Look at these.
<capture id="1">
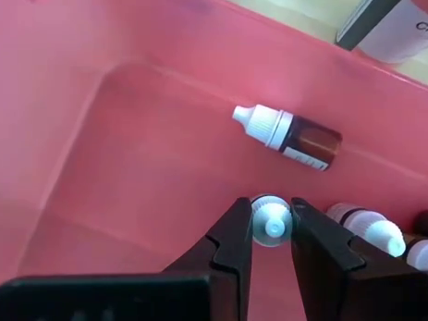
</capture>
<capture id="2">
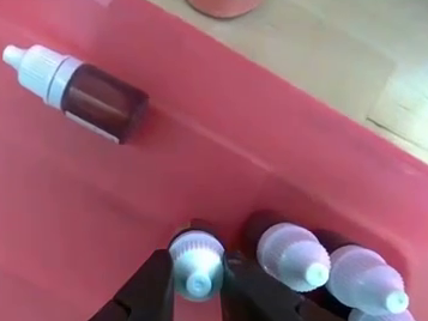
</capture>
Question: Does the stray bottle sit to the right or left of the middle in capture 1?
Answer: right

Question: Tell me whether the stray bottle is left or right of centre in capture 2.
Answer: left

